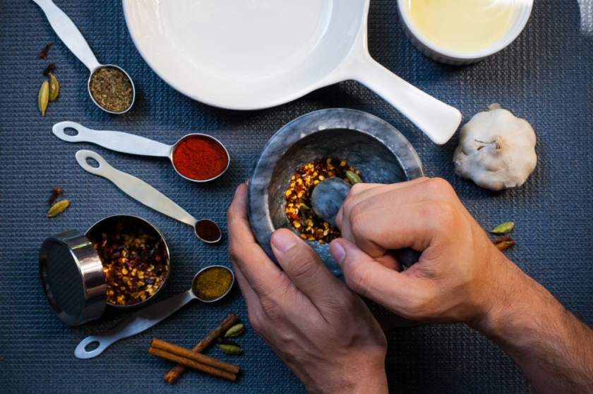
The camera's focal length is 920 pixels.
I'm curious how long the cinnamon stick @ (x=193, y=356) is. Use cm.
6.4 centimeters.
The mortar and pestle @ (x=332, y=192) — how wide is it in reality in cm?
11.6 centimeters.
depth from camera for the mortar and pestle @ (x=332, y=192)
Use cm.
59.4 centimeters.
